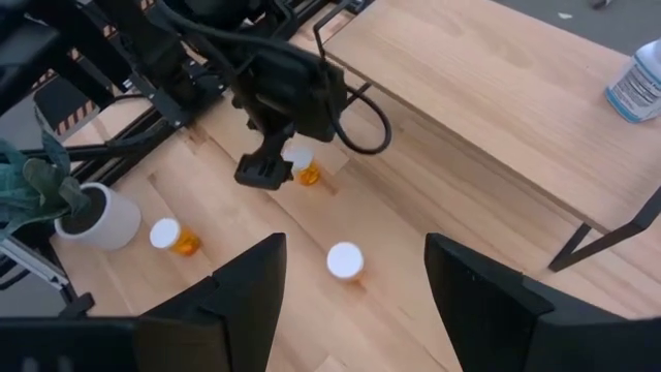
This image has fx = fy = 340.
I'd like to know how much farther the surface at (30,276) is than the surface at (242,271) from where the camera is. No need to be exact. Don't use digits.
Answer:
Nineteen inches
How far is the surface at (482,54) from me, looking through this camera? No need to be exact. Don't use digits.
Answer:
Sixteen inches
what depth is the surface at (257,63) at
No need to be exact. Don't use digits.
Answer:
Eleven inches
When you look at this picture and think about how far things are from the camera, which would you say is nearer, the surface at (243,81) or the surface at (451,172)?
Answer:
The surface at (243,81)
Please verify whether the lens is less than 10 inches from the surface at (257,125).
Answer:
Nope
